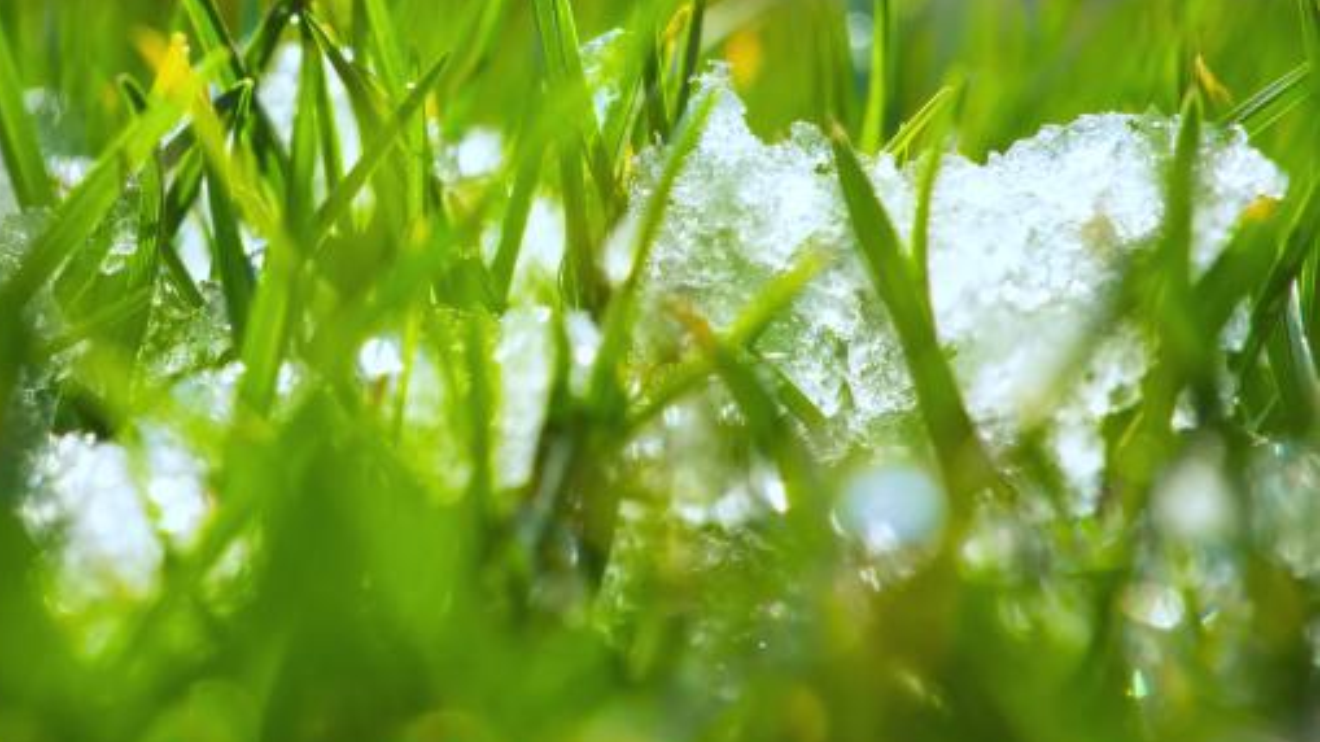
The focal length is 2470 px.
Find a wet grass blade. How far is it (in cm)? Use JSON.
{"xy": [911, 328], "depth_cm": 22.8}
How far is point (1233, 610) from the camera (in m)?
0.219
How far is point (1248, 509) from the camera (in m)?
0.219
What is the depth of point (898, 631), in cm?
20.6
